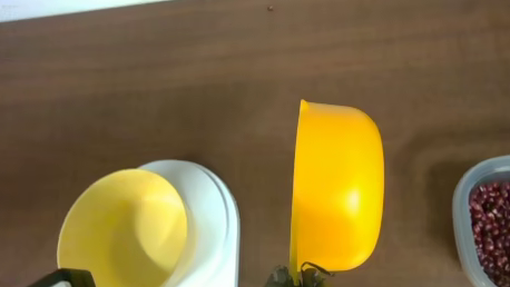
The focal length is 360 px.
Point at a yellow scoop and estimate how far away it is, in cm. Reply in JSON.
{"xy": [339, 171], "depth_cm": 10.0}
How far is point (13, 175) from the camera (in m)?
0.45
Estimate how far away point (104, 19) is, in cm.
52.8
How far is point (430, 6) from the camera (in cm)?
44.5
